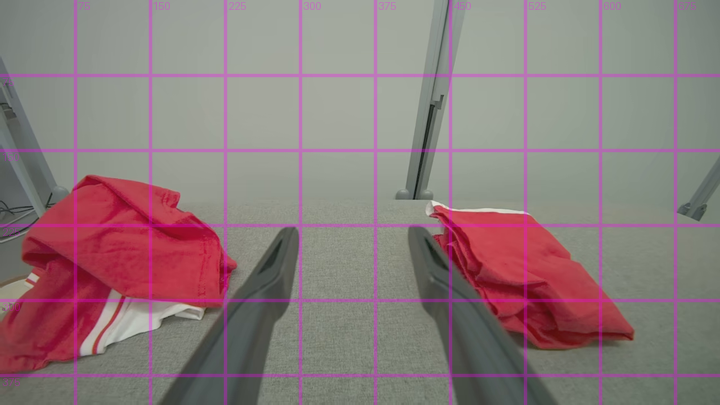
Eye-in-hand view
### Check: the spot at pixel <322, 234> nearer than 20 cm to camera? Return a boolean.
false

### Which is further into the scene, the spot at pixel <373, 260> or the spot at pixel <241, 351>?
The spot at pixel <373, 260> is further away.

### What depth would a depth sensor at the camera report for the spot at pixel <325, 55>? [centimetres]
The camera is 63.5 cm from the spot at pixel <325, 55>.

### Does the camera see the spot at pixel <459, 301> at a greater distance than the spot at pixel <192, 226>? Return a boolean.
false

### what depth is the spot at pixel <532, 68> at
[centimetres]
That's 68.4 cm.

